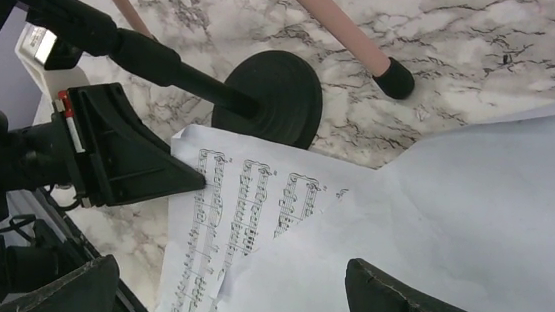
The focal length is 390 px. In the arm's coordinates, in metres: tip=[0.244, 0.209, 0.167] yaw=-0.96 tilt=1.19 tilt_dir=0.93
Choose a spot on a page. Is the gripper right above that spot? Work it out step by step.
Page: pixel (265, 185)
Going straight down, the gripper lands at: (379, 279)
Error right in the image ≈ -0.084 m
Error up in the image ≈ 0.079 m
Image right, in the arm's axes = (cos(yaw), sin(yaw)) = (cos(-0.96), sin(-0.96)) = (0.574, -0.819)
Image up, in the arm's axes = (-sin(yaw), cos(yaw)) = (0.819, 0.574)
Move = error right × image right + error up × image up = -0.084 × (0.574, -0.819) + 0.079 × (0.819, 0.574) = (0.016, 0.114) m
New position = tip + move = (0.244, 0.209) + (0.016, 0.114) = (0.260, 0.323) m
Length of the move = √(0.016² + 0.114²) = 0.115 m
Lined up (within 0.02 m)? 0.115 ≥ 0.02, so no
